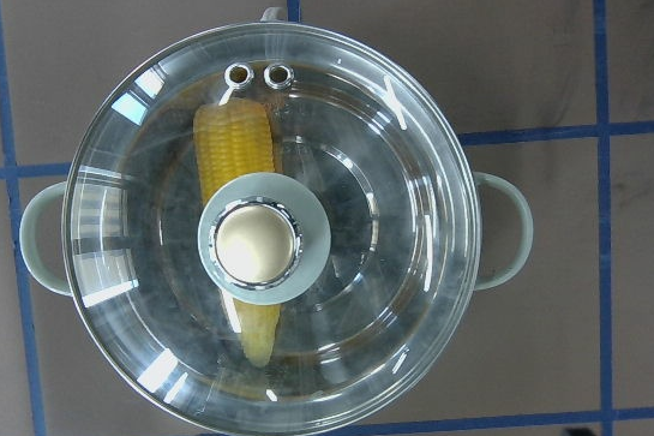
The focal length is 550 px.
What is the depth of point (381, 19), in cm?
44.0
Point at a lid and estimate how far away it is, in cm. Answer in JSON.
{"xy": [274, 225], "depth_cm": 25.7}
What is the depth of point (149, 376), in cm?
33.6
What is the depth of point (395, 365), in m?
0.347
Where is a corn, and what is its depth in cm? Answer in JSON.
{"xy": [231, 132], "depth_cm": 35.7}
